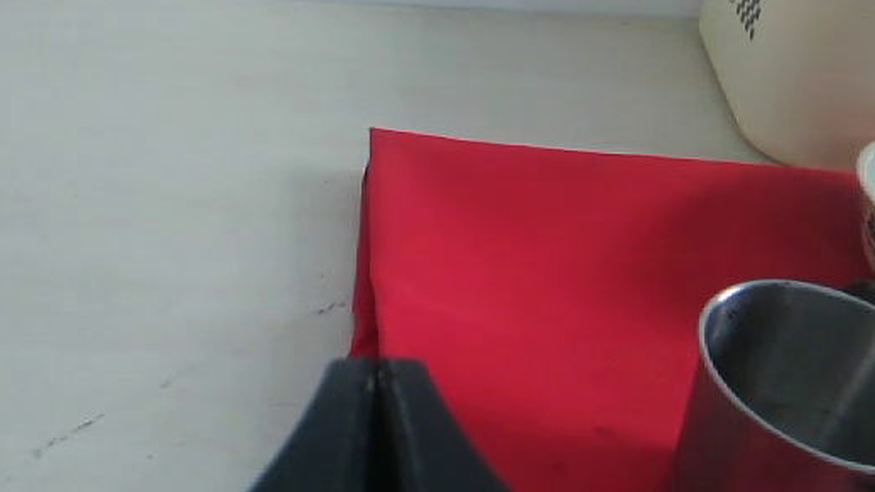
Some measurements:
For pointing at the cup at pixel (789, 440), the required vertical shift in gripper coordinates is down.
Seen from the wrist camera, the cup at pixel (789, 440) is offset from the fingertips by 4.4 in to the right.
